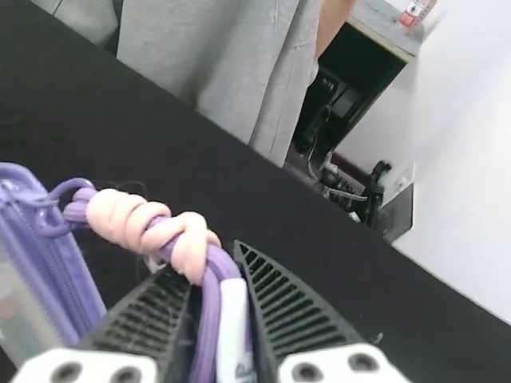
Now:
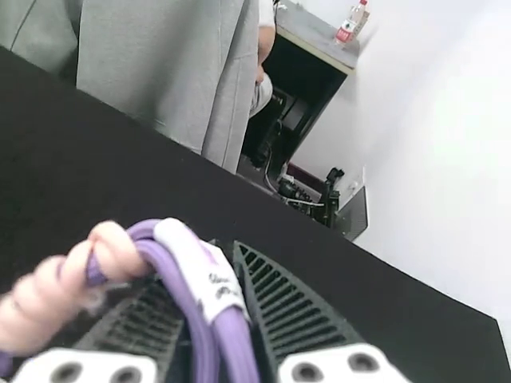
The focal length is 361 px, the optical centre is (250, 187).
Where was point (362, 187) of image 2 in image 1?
[411, 183]
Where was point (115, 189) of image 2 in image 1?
[157, 173]
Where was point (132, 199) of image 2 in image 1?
[173, 185]
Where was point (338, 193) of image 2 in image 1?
[382, 188]
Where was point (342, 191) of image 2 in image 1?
[388, 187]
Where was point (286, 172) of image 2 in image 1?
[330, 161]
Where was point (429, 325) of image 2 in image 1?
[472, 345]
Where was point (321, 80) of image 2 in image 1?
[377, 67]
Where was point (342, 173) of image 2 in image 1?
[389, 167]
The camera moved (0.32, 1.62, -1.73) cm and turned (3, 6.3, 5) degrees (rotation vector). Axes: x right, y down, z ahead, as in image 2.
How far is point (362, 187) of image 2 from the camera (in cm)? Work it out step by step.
In image 1: (411, 183)
Lens distortion: small
With the camera's turn undone = (411, 183) rotated by (-3, -6.3, -5) degrees = (365, 190)
Parallax in x = 365 - 362 = 3 px, too small to triangulate
Depth ≈ 159.5 cm
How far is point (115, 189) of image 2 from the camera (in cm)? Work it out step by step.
In image 1: (157, 173)
Lens distortion: small
With the camera's turn undone = (157, 173) rotated by (-3, -6.3, -5) degrees = (113, 202)
Parallax in y = 202 - 189 = 13 px
Pixels from centre = 202 - 187 = 15 px
Depth = (focal length * move down - pixels from centre * move ahead) / parallax = (361 * 1.62 - 15 * (-1.73)) / 13 = (584.82 - (-25.95)) / 13 = 610.77 / 13 = 47.0 cm
